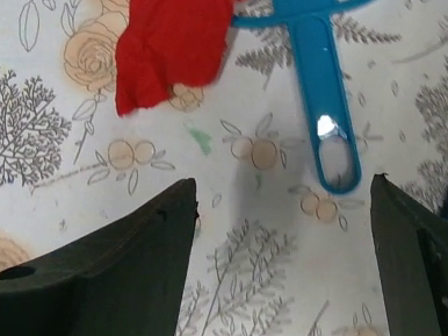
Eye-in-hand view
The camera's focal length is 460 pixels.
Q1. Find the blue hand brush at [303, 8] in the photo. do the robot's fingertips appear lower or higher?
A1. lower

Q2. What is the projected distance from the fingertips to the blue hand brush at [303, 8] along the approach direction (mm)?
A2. 84

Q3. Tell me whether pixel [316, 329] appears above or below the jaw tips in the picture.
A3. below

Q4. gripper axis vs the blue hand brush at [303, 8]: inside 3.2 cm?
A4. yes

